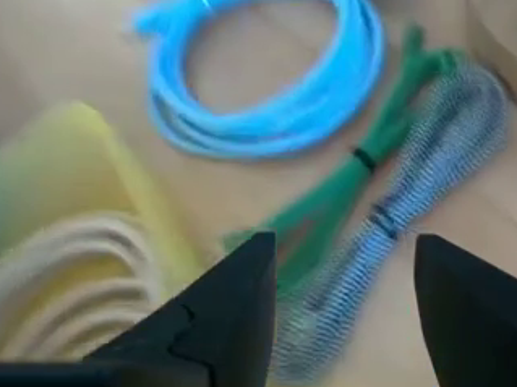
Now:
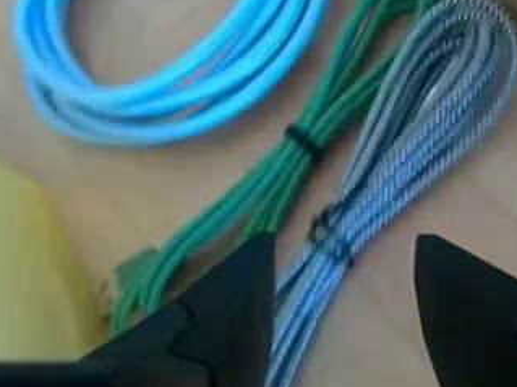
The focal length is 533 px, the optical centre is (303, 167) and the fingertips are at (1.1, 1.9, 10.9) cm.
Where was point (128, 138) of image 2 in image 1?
[234, 152]
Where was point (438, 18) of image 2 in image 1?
[455, 82]
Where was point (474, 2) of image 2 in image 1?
[478, 73]
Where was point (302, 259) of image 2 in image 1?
[363, 232]
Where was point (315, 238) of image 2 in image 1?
[373, 220]
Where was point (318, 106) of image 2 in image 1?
[374, 135]
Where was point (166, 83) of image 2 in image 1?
[266, 115]
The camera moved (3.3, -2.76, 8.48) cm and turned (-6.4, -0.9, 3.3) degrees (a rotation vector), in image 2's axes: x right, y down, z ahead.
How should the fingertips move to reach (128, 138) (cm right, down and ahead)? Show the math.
Match in image 1: (234, 152)
Lens distortion: small
With the camera's turn undone = (234, 152) rotated by (6.4, 0.9, -3.3) degrees = (239, 96)
Disparity in x = 239 − 128 = 111 px
Pixels from centre = 239 − 303 = -64 px
Depth = (focal length × move right − pixels from centre × move ahead) / disparity = (533 × 3.3 − (-64) × 8.48) / 111 = (1758.9 − (-542.72)) / 111 = 2301.62 / 111 = 20.7 cm
Right of the camera = (x − centre x) × depth / focal length = (128 − 303) × 20.7 / 533 = -6.8 cm
Down from the camera = (y − centre y) × depth / focal length = (138 − 167) × 20.7 / 533 = -1.1 cm
Offset = (right, down, depth) − fingertips = (-6.8, -1.1, 20.7) − (1.1, 1.9, 10.9) = (-7.9, -3.0, 9.8) cm
Would the fingertips close on that exact spot? no
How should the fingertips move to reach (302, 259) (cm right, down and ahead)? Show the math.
Match in image 1: (363, 232)
Lens distortion: small
With the camera's turn undone = (363, 232) rotated by (6.4, 0.9, -3.3) degrees = (373, 168)
Disparity in y = 168 − 259 = -91 px
Pixels from centre = 168 − 167 = 1 px
Depth = (focal length × move down − pixels from centre × move ahead) / disparity = (533 × (-2.76) − 1 × 8.48) / (-91) = (-1471.08 − 8.48) / (-91) = -1479.56 / (-91) = 16.3 cm
Right of the camera = (x − centre x) × depth / focal length = (302 − 303) × 16.3 / 533 = 0.0 cm
Down from the camera = (y − centre y) × depth / focal length = (259 − 167) × 16.3 / 533 = 2.8 cm
Offset = (right, down, depth) − fingertips = (0.0, 2.8, 16.3) − (1.1, 1.9, 10.9) = (-1.1, 0.9, 5.4) cm
Would the fingertips close on that exact spot? no
